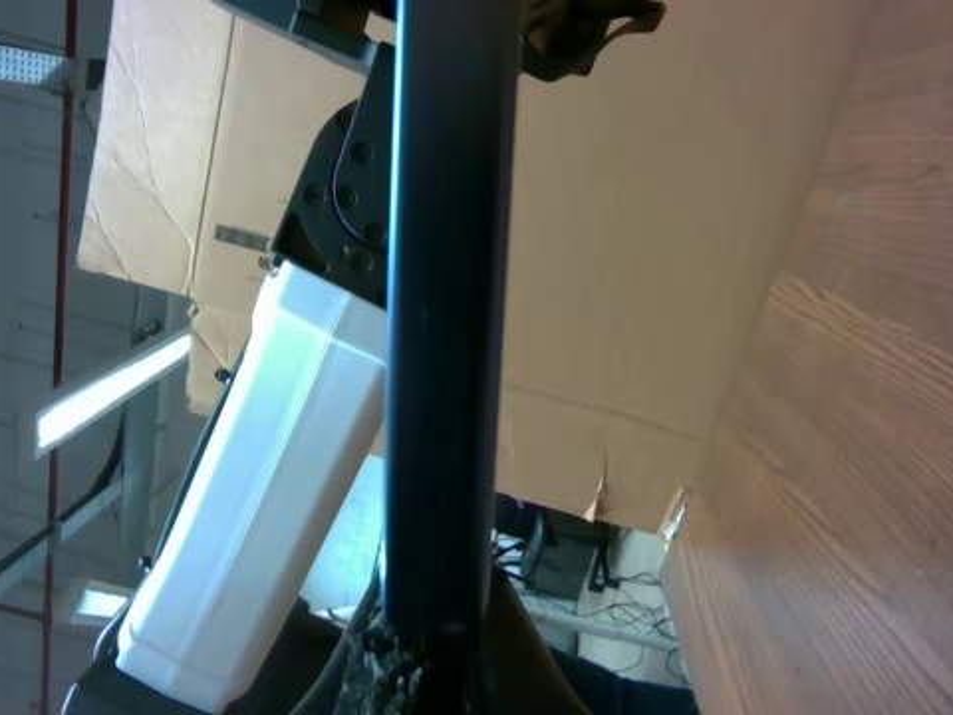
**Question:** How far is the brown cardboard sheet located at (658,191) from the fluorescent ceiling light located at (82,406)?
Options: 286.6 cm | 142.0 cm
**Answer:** 286.6 cm

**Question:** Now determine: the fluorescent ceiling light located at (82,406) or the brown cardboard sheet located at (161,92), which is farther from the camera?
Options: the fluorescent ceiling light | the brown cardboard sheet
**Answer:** the fluorescent ceiling light

